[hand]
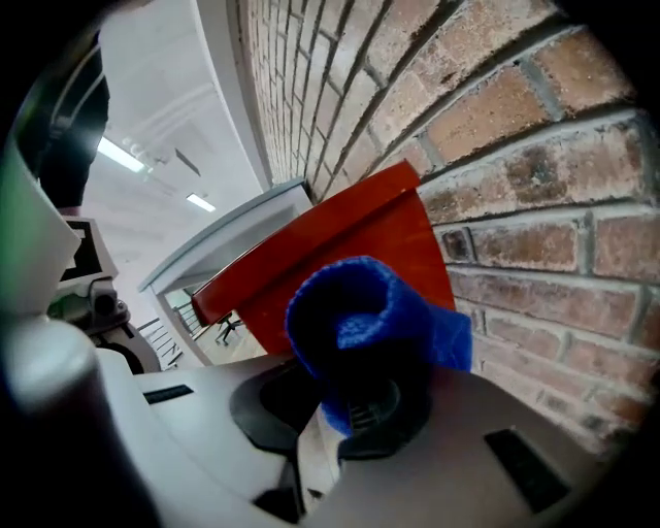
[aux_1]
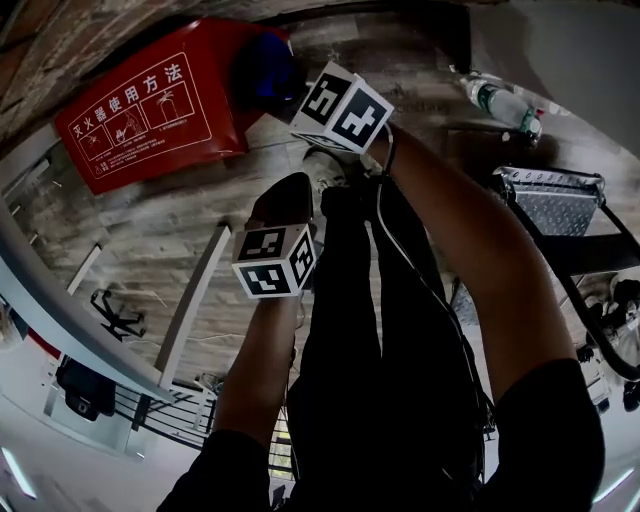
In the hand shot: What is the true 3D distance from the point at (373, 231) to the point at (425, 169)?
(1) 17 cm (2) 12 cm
(2) 12 cm
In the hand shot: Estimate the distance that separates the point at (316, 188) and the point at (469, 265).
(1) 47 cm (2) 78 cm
(1) 47 cm
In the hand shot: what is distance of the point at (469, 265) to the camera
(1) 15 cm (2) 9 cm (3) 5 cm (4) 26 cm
(1) 15 cm
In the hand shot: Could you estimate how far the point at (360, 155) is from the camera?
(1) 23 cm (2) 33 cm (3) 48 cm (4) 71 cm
(1) 23 cm
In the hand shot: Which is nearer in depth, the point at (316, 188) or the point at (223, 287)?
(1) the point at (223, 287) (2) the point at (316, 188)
(1) the point at (223, 287)
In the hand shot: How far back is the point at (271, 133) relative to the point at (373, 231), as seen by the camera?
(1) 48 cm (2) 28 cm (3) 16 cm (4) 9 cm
(1) 48 cm
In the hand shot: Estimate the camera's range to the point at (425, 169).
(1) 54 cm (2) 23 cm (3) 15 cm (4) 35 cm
(3) 15 cm
